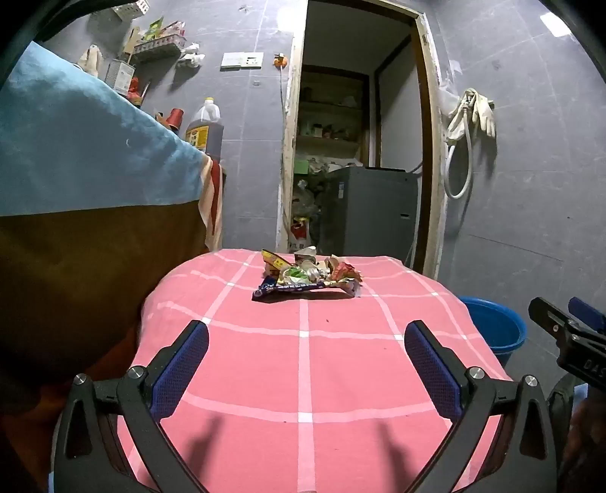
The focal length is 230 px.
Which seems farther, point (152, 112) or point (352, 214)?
point (352, 214)

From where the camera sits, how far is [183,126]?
0.722m

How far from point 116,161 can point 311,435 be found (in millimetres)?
309

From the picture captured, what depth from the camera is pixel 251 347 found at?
7.99 inches

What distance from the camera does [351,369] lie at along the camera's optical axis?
18.3 cm

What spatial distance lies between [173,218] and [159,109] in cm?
72.7

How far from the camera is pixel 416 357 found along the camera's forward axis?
3.69 inches

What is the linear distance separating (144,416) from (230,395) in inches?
4.56

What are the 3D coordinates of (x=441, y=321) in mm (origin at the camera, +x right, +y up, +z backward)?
(183, -88, -264)

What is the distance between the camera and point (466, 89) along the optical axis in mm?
701

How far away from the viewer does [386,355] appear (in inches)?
7.87

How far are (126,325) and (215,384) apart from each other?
0.593ft

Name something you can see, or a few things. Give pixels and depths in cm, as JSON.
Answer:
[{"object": "pink checked cloth", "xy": [303, 371], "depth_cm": 17.9}, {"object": "open doorway", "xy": [360, 151], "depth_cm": 205.9}, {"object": "dark purple wrapper", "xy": [290, 289], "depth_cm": 29.7}, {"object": "blue bucket", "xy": [496, 325], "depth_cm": 43.5}]

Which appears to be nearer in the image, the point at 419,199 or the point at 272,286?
the point at 272,286

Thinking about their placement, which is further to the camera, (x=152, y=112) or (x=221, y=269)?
(x=152, y=112)

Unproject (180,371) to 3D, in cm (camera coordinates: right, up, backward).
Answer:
(-5.1, -4.7, -7.7)

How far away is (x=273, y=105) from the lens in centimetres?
75.8

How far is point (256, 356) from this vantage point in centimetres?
19.2
